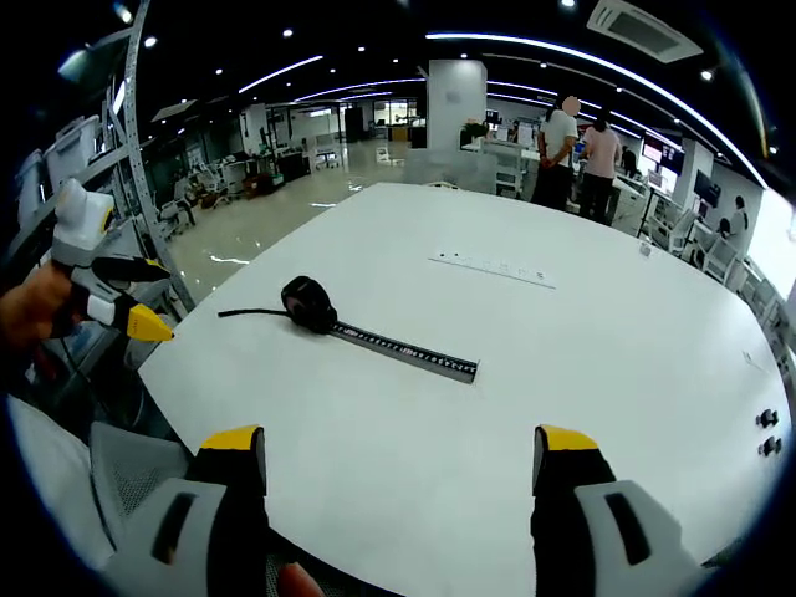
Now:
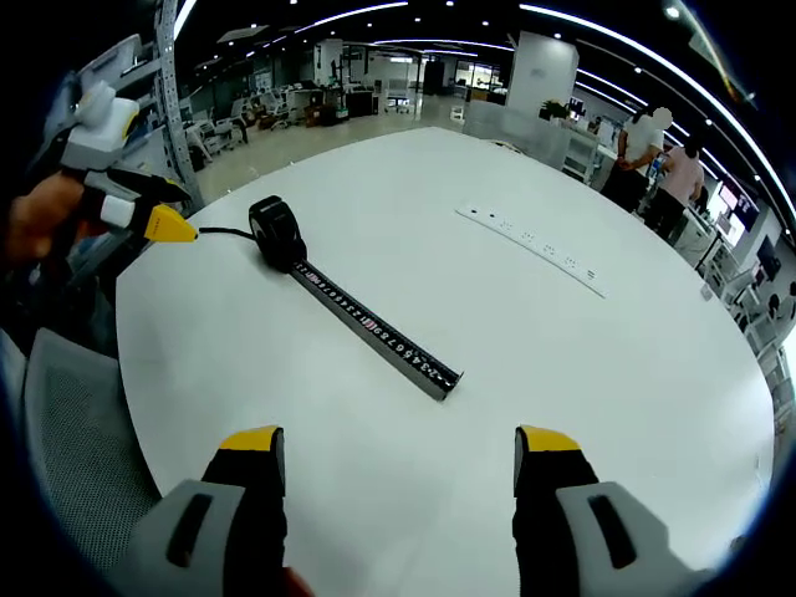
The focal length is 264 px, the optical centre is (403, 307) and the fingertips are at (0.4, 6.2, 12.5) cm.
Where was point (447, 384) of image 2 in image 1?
[472, 371]
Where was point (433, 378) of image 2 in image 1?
[462, 370]
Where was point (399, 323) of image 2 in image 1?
[426, 345]
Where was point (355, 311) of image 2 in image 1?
[393, 346]
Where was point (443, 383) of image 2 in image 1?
[469, 371]
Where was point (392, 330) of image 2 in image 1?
[424, 350]
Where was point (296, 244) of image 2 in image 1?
[330, 311]
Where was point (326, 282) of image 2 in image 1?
[363, 333]
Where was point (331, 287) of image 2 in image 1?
[368, 335]
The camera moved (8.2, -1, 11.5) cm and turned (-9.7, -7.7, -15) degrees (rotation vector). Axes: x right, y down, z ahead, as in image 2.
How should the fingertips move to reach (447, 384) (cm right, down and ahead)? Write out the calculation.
Same point in image 1: (472, 371)
Lens distortion: small
With the camera's turn undone = (472, 371) rotated by (9.7, 7.7, 15) degrees = (495, 347)
Parallax in x = 495 - 447 = 48 px
Pixels from centre = 495 - 403 = 92 px
Depth = (focal length · move right - pixels from centre · move ahead) / parallax = (264 · 8.2 - 92 · 11.5) / 48 = (2164.8 - 1058) / 48 = 1106.8 / 48 = 23.1 cm
Right of the camera ≈ 4.0 cm
Down from the camera ≈ 7.1 cm
From the fingertips = (right, down, depth) - fingertips = (4.0, 7.1, 23.1) - (0.4, 6.2, 12.5) = (3.6, 0.9, 10.6) cm
Would the fingertips close on that exact spot? no
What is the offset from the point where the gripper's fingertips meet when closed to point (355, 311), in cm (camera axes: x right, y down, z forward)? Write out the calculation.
Same point in image 1: (393, 346)
Lens distortion: small
With the camera's turn undone = (393, 346) rotated by (9.7, 7.7, 15) degrees = (424, 302)
Parallax in x = 424 - 355 = 69 px
Pixels from centre = 424 - 403 = 21 px
Depth = (focal length · move right - pixels from centre · move ahead) / parallax = (264 · 8.2 - 21 · 11.5) / 69 = (2164.8 - 241.5) / 69 = 1923.3 / 69 = 27.9 cm
Right of the camera = (x - centre x) · depth / focal length = (355 - 403) · 27.9 / 264 = -5.1 cm
Down from the camera = (y - centre y) · depth / focal length = (311 - 307) · 27.9 / 264 = 0.4 cm
From the fingertips = (right, down, depth) - fingertips = (-5.1, 0.4, 27.9) - (0.4, 6.2, 12.5) = (-5.5, -5.8, 15.4) cm
Would the fingertips close on that exact spot? no
